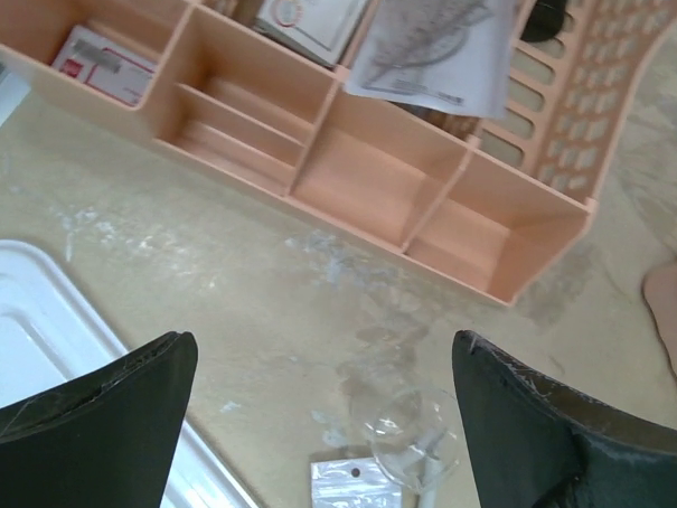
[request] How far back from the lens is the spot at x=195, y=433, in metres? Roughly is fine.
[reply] around 0.30m
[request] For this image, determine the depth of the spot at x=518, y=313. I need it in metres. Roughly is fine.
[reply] around 0.36m
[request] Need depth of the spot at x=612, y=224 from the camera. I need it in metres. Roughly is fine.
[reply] around 0.37m
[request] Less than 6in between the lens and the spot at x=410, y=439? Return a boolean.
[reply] false
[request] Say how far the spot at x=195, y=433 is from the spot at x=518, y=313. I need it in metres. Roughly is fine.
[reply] around 0.24m
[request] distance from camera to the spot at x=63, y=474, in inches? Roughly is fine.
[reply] around 3in
